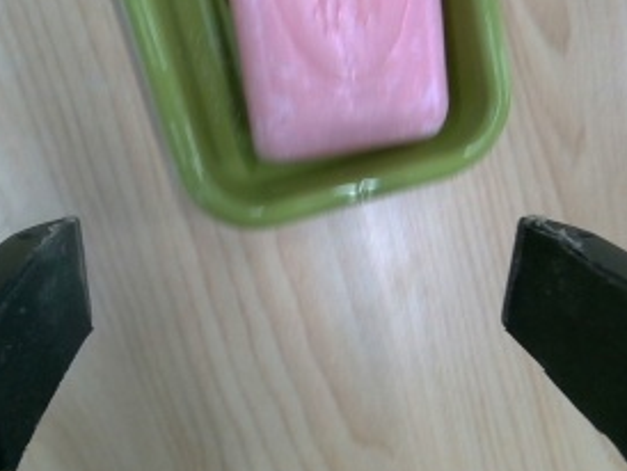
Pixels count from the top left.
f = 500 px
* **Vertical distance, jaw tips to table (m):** 0.06
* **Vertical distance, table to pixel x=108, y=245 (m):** 0.00
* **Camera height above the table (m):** 0.17
